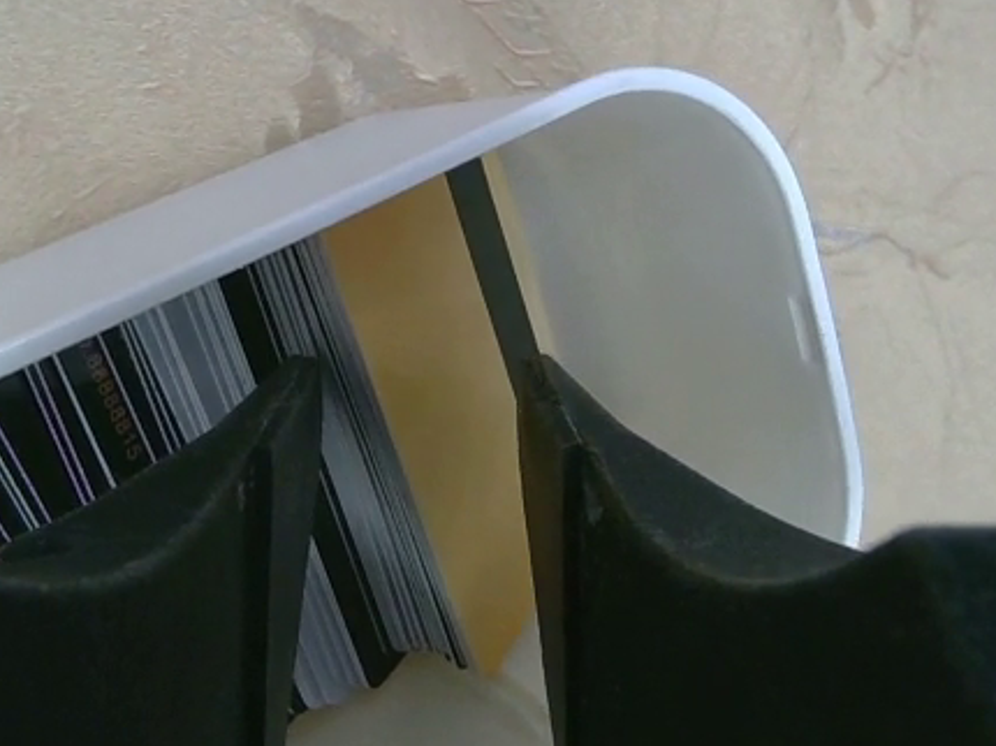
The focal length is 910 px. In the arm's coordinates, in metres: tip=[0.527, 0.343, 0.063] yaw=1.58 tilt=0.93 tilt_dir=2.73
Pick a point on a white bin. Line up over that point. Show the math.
White bin: pixel (251, 230)
Spot straight below the gripper: (387, 363)
Error right in the image ≈ -0.039 m
Error up in the image ≈ 0.024 m
Image right, in the arm's axes = (cos(yaw), sin(yaw)) = (cos(1.58), sin(1.58)) = (-0.009, 1.000)
Image up, in the arm's axes = (-sin(yaw), cos(yaw)) = (-1.000, -0.009)
Move = error right * image right + error up * image up = -0.039 * (-0.009, 1.000) + 0.024 * (-1.000, -0.009) = (-0.024, -0.039) m
Goal = tip + move = (0.527, 0.343) + (-0.024, -0.039) = (0.503, 0.304) m
Distance to move = sqrt((-0.024)^2 + (-0.039)^2) = 0.046 m
Already lined up (within 0.02 m)? 0.046 >= 0.02, so no
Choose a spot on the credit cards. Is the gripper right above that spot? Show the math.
Credit cards: pixel (376, 568)
Spot straight below the gripper: (387, 363)
Error right in the image ≈ -0.002 m
Error up in the image ≈ -0.037 m
Image right, in the arm's axes = (cos(yaw), sin(yaw)) = (cos(1.58), sin(1.58)) = (-0.009, 1.000)
Image up, in the arm's axes = (-sin(yaw), cos(yaw)) = (-1.000, -0.009)
Move = error right * image right + error up * image up = -0.002 * (-0.009, 1.000) + (-0.037) * (-1.000, -0.009) = (0.037, -0.002) m
Goal = tip + move = (0.527, 0.343) + (0.037, -0.002) = (0.564, 0.341) m
Distance to move = sqrt(0.037^2 + (-0.002)^2) = 0.037 m
Lined up (within 0.02 m)? 0.037 >= 0.02, so no
